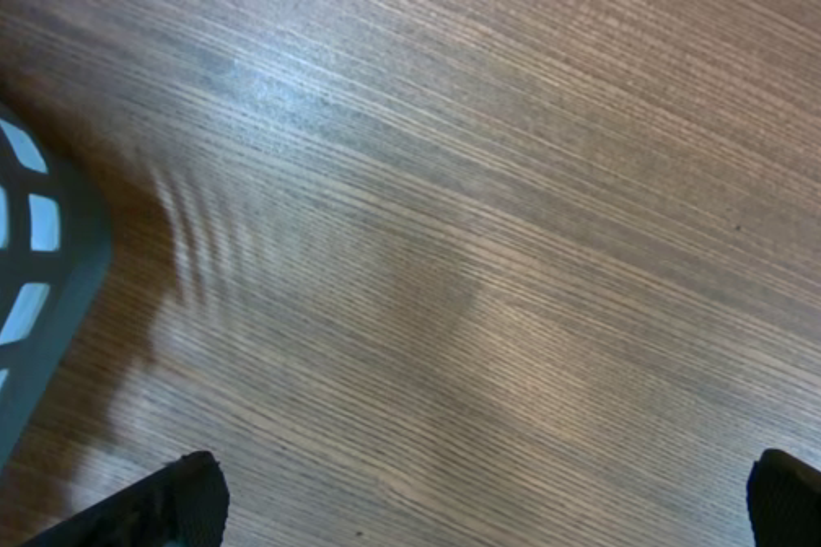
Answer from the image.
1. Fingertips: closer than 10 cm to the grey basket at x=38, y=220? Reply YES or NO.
NO
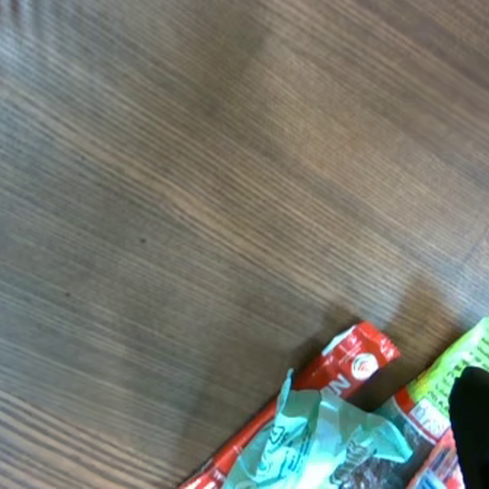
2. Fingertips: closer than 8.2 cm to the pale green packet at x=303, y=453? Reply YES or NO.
NO
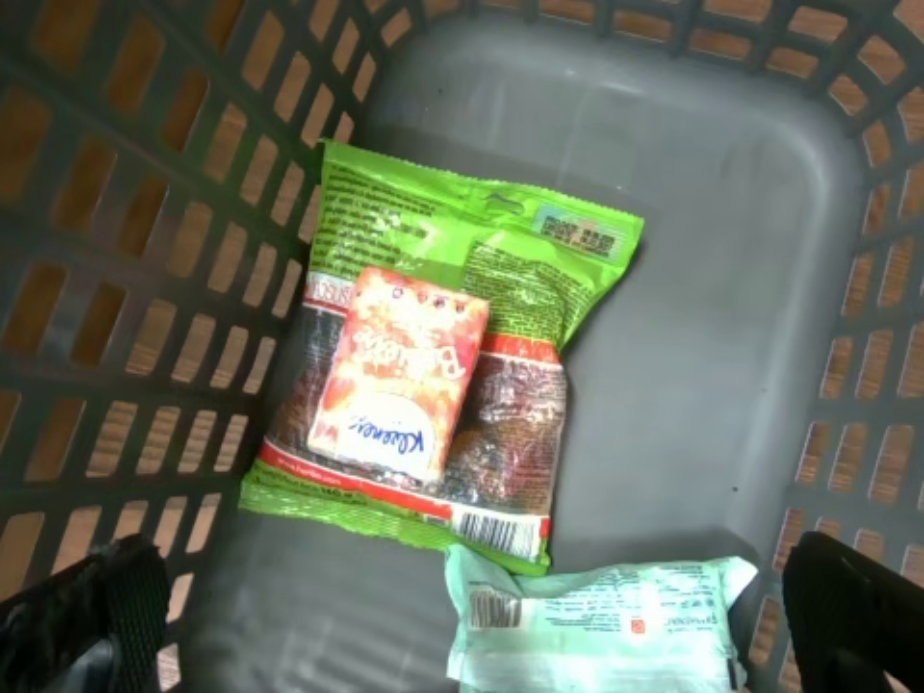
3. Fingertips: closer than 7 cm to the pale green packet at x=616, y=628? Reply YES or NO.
NO
